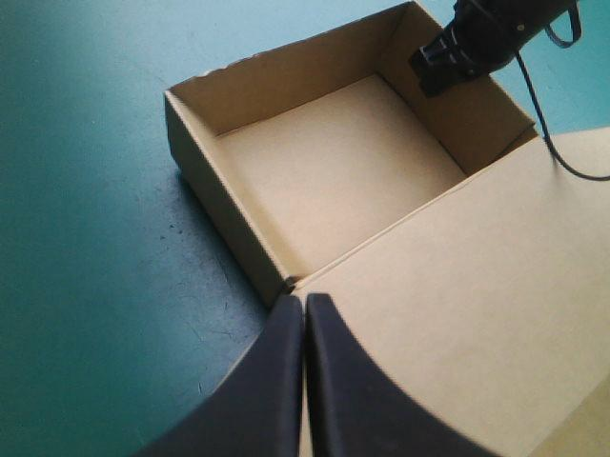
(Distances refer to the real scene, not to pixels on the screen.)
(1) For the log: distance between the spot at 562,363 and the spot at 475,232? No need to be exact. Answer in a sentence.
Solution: The distance of the spot at 562,363 from the spot at 475,232 is about 101 mm.
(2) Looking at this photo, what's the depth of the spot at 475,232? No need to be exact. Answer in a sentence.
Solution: The camera depth at the spot at 475,232 is 348 mm.
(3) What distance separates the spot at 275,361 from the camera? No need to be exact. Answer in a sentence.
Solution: The distance between the camera and the spot at 275,361 comes out to 85 mm.
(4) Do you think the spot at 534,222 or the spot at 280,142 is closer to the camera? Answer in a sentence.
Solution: In the depth comparison of the spot at 534,222 and the spot at 280,142, the closer one is the spot at 534,222.
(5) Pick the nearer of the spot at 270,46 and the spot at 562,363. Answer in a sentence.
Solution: The spot at 270,46 and the spot at 562,363 differ in depth, and the closer of them is the spot at 562,363.
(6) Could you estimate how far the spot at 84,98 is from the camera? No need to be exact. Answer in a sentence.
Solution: Looking through the camera, the spot at 84,98 is about 510 mm away.
